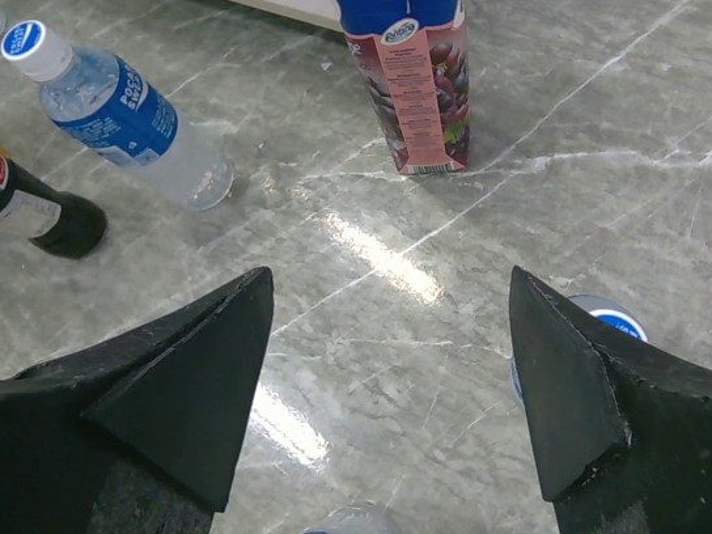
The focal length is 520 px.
The sideways direction that takes the gripper away from the Pocari Sweat bottle @ <92, 94> is right.
To get to the spot where the Pocari Sweat bottle @ <92, 94> is, the cola bottle @ <60, 223> should go, by the camera's axes, 10.0 centimeters right, 8.5 centimeters up and 11.7 centimeters back.
